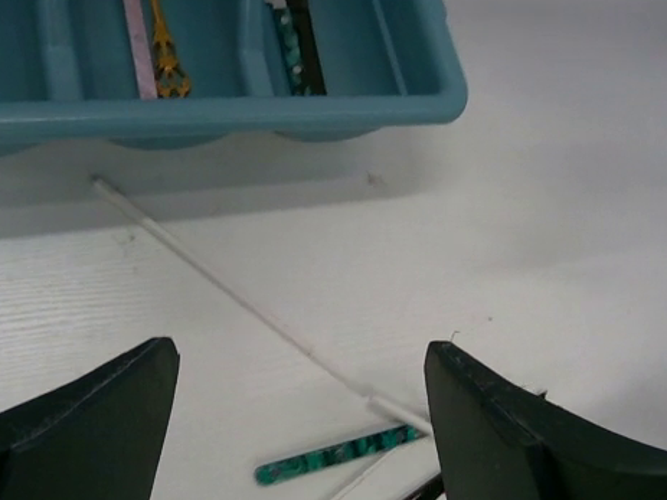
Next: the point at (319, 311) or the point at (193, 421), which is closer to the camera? point at (193, 421)
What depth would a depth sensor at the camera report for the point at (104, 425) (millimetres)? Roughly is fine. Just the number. 98
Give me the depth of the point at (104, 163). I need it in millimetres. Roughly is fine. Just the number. 377
